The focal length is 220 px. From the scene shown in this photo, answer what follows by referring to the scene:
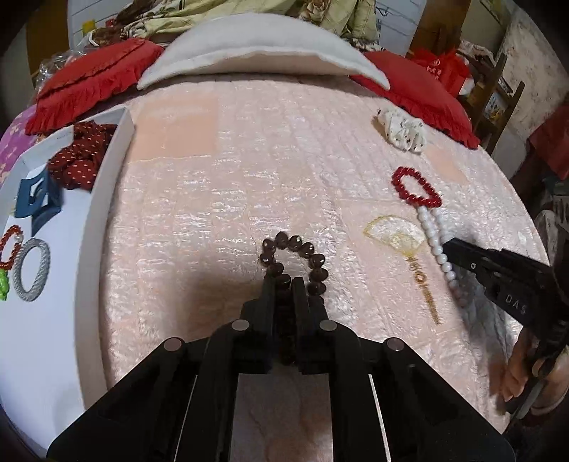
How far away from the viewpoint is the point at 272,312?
0.09m

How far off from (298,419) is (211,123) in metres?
0.27

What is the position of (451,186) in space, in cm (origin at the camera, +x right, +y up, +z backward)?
(24.3, 6.6, -23.8)

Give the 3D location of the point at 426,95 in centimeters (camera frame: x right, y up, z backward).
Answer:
(33.1, 31.3, -34.2)

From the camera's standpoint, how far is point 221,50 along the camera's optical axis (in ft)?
0.79

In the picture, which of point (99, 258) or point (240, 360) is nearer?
point (240, 360)

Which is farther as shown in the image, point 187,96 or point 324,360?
point 187,96

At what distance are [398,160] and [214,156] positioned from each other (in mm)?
215

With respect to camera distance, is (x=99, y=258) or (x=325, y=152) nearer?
(x=99, y=258)

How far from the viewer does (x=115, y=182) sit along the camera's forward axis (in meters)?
0.15

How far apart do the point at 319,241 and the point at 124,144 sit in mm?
208

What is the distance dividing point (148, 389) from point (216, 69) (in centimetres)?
39.0

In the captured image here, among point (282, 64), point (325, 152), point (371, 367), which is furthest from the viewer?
point (282, 64)

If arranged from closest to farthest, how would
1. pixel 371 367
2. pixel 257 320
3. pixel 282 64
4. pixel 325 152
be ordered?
pixel 371 367 → pixel 257 320 → pixel 325 152 → pixel 282 64

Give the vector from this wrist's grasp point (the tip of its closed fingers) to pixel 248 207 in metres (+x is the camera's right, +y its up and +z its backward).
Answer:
(-0.024, 0.053, -0.029)

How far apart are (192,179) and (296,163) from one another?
3.68 inches

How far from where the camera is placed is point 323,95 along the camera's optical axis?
30.3cm

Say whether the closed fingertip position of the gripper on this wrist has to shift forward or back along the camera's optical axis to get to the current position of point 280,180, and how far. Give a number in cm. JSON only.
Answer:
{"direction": "forward", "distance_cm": 4.9}

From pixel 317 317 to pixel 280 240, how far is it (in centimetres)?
7.0

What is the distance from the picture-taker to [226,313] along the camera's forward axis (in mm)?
118

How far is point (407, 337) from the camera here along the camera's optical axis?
4.88 inches

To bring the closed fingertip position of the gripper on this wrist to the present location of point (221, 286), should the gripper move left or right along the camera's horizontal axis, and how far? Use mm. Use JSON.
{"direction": "left", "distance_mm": 36}

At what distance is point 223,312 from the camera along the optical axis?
0.12m

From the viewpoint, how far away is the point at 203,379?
0.05 meters

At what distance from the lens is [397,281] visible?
0.15 m

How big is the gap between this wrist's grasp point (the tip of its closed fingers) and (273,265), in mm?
16

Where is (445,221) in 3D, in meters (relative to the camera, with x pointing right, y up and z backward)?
(0.185, 0.012, -0.195)
